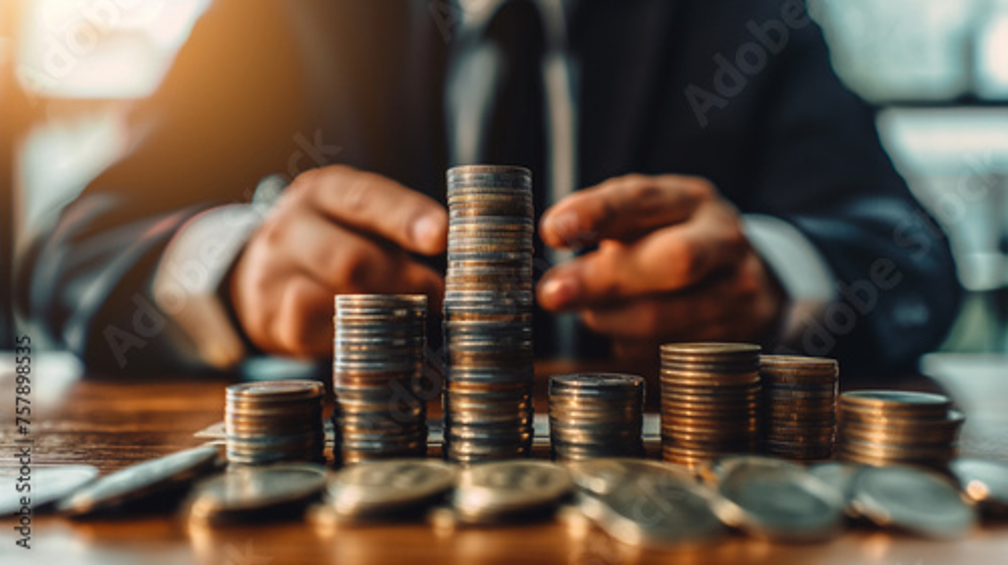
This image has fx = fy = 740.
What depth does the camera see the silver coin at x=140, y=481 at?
0.124 metres
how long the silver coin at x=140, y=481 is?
0.028 metres
